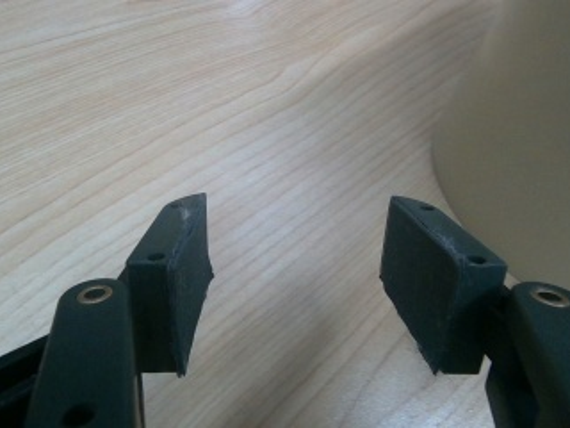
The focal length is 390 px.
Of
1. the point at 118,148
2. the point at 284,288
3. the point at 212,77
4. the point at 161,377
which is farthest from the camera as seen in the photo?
the point at 212,77

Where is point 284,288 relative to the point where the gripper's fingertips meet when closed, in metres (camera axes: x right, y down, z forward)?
(-0.003, 0.018, 0.019)

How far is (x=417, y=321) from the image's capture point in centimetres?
8.7

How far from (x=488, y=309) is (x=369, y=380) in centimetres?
5.8

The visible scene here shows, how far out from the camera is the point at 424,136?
7.24 inches

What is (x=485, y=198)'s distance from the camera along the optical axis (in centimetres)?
14.5

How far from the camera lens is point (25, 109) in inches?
6.33

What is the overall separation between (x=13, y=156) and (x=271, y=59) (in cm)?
12.8

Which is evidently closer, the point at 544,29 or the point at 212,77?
the point at 544,29

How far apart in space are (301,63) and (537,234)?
0.133 meters

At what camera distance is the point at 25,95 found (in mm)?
165

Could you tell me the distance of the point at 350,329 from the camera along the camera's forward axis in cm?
12.8

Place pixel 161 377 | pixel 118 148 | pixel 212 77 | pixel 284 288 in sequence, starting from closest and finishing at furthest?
pixel 161 377
pixel 284 288
pixel 118 148
pixel 212 77

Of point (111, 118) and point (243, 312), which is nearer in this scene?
point (243, 312)

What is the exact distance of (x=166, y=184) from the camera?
0.491 ft

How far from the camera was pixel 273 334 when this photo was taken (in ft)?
0.406

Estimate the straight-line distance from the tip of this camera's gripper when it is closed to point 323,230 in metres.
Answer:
0.036

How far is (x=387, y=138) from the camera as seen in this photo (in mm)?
180

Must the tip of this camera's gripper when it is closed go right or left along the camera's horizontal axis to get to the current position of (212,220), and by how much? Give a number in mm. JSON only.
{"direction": "left", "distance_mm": 30}

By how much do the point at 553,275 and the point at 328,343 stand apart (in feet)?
0.266

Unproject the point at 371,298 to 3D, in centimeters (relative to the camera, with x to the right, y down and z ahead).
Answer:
(3.0, 2.9, 13.5)

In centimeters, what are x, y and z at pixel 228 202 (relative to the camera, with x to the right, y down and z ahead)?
(-2.2, -0.4, 14.9)

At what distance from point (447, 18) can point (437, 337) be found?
0.233m

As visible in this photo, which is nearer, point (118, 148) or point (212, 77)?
point (118, 148)

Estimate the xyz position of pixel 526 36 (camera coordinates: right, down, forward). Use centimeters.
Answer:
(7.2, -5.3, 12.0)

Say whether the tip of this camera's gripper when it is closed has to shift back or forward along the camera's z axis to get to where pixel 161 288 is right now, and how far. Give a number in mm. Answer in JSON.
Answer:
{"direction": "back", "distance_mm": 43}

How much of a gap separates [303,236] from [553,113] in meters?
0.085
